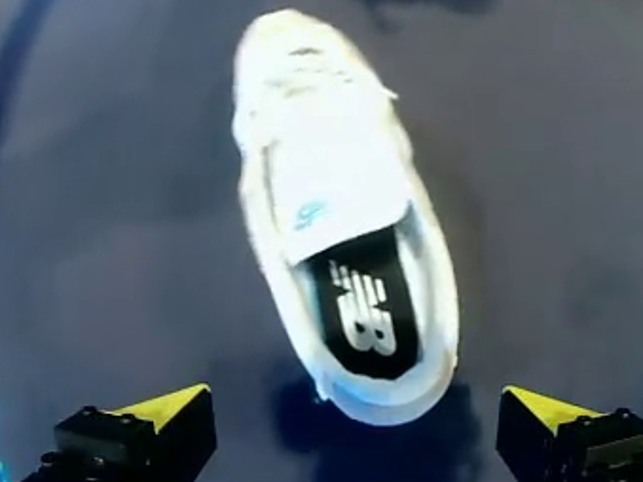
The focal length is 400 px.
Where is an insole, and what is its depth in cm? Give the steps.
Location: (367, 314)
Edge pixels: (321, 321), (411, 298)
Span in the image = √((411 − 321)² + (321 − 298)²) = 93 px
True span ≈ 4.3 cm
Distance from the camera = focal length × true span ÷ span in the image = 400 × 4.3 ÷ 93 = 18.5 cm
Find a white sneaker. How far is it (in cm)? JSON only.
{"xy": [338, 213], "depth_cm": 17.6}
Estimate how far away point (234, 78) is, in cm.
30.9
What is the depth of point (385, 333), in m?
0.18
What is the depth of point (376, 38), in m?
0.31
